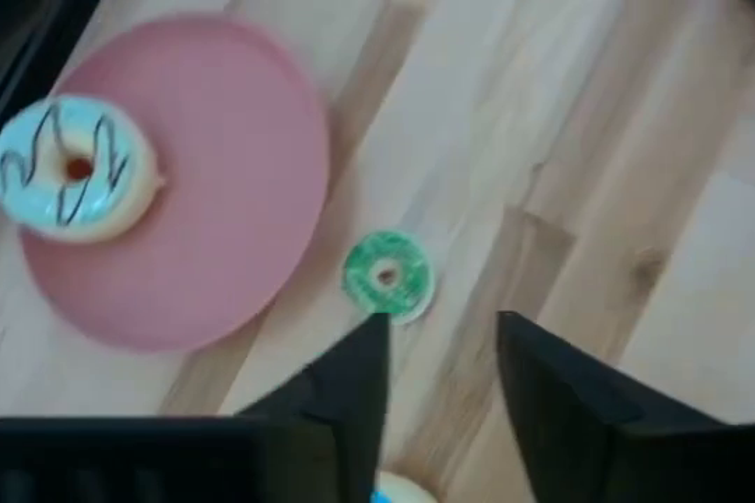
What move in the plane at right angles to the fingers makes the tool tip face the teal-iced donut at (76,165) head-on? In centimeters, please.
Needs 19.9 cm to the left and 1.7 cm up to point at the teal-iced donut at (76,165).

Find the distance between the teal-iced donut at (76,165) and the camera. In centimeters, please.
25.6 cm, roughly.

how far is the small green donut at (385,274) in front of gripper along the direction its pointing
In centimeters, please.
Looks like 11.9 cm.

you're the gripper. is the pink plate at (207,239) less than 36 cm from your fingertips? Yes or no?
Yes.

I need to line up with the small green donut at (385,274). How far sideways? In centimeters, please.
Roughly 2.1 cm to the left.

